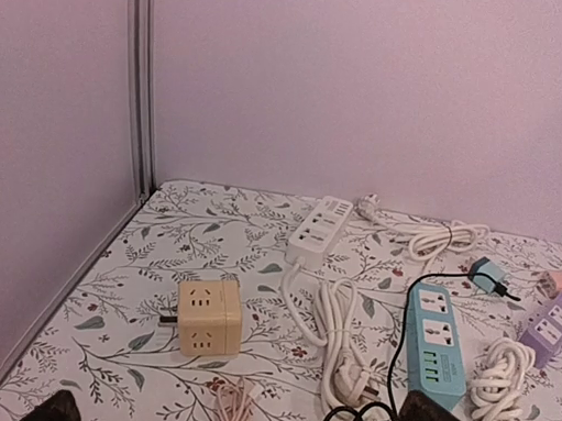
<question>With y pointing up, when moving the mouse from the white power strip at (x=316, y=235) to the light blue power strip at (x=436, y=368), is the vertical offset negative or positive?</question>
<answer>negative</answer>
<question>If the light blue power strip at (x=436, y=368) were spun around to face directly away from the plug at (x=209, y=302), which side of the picture would it be facing, right or left?</question>
<answer>right</answer>
<question>In a camera frame with z pointing forward, is the z-offset from the white power strip at (x=316, y=235) to the plug positive or negative?</question>
<answer>negative</answer>
<question>If the plug were nudged slightly leftward in the image, would it get farther sideways from the white power strip at (x=316, y=235)?</question>
<answer>yes</answer>
<question>If a divider were set up midway between the white power strip at (x=316, y=235) and the light blue power strip at (x=436, y=368), which compartment would the white power strip at (x=316, y=235) end up in, from the camera's view: left or right?</question>
<answer>left</answer>
<question>Suppose the gripper picks items starting from the bottom of the frame and working up. Which of the light blue power strip at (x=436, y=368) or the plug does it pick second?</question>
<answer>the plug</answer>
